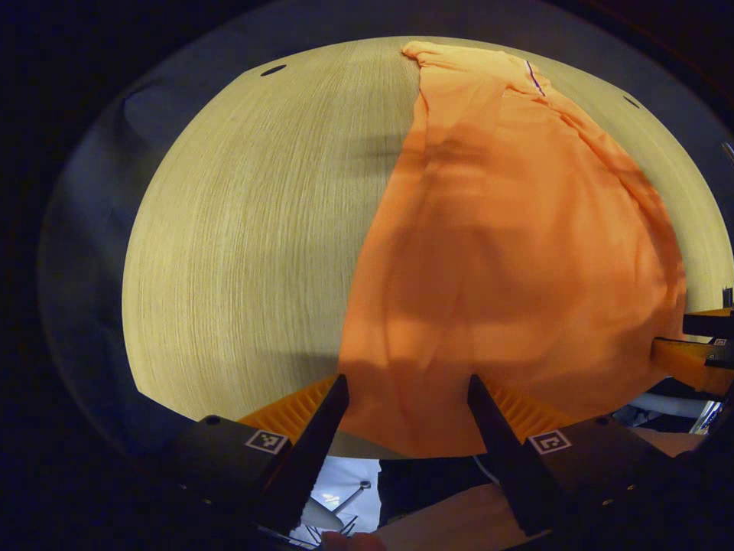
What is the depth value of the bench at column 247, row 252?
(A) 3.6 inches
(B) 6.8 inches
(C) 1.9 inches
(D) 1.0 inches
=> (B) 6.8 inches
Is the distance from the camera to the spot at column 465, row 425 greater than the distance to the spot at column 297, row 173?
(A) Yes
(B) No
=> (B) No
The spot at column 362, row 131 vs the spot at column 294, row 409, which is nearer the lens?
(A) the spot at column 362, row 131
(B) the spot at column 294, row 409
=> (B) the spot at column 294, row 409
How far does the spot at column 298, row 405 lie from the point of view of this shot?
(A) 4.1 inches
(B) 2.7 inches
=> (A) 4.1 inches
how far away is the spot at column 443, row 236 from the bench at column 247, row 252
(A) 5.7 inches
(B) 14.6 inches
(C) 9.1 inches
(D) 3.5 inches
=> (A) 5.7 inches
